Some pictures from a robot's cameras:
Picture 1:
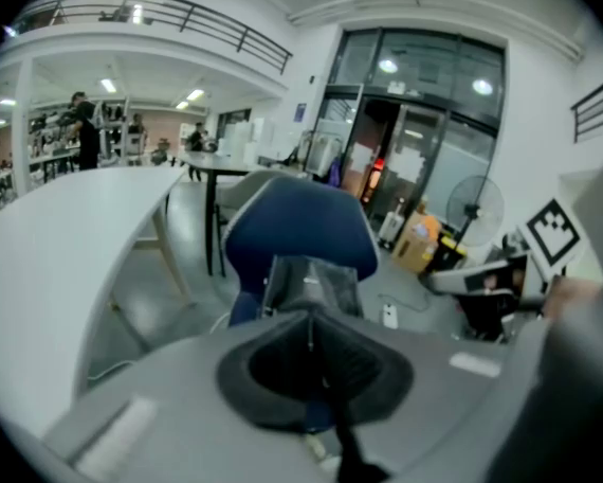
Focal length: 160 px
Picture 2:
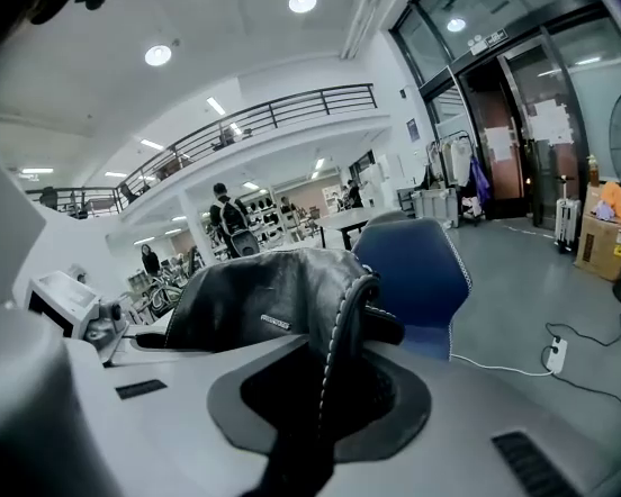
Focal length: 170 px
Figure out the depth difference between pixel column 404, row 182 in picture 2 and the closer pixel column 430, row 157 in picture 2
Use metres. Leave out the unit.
1.08
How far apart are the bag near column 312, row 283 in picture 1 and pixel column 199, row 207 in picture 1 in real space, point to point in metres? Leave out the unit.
2.24
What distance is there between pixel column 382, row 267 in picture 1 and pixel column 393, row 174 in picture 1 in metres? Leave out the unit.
1.78
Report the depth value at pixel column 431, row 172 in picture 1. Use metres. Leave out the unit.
2.05
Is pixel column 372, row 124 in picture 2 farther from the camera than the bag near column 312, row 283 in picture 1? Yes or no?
yes
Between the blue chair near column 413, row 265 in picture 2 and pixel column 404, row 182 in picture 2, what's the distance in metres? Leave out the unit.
4.11
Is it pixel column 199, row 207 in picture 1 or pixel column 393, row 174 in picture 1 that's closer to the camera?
pixel column 199, row 207 in picture 1
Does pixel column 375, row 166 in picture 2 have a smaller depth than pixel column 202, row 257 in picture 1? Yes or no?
no
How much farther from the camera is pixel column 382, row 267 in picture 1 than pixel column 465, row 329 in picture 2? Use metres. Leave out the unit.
1.00
